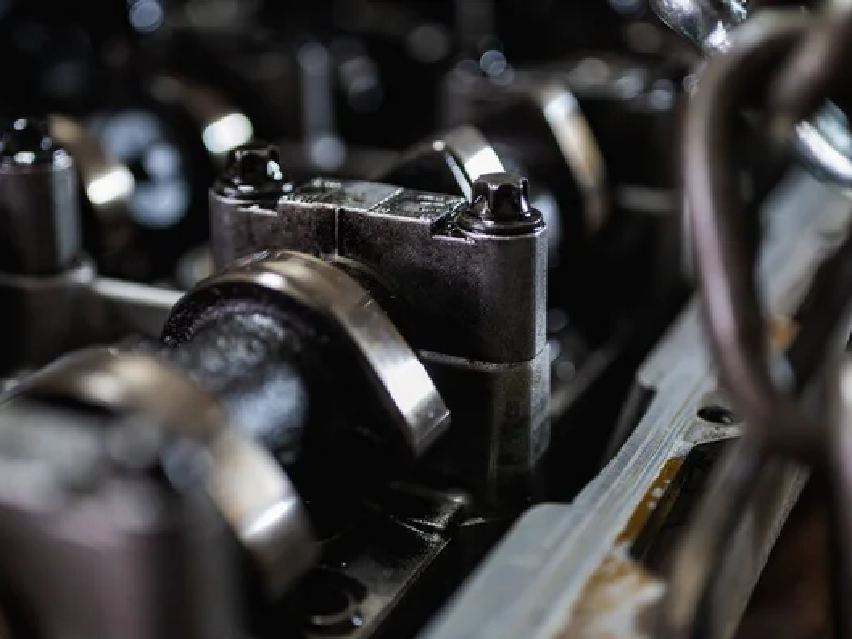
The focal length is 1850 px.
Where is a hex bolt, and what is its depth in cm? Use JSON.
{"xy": [501, 206], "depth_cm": 33.0}
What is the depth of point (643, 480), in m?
0.324
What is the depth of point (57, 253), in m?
0.386
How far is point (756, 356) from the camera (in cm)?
26.2
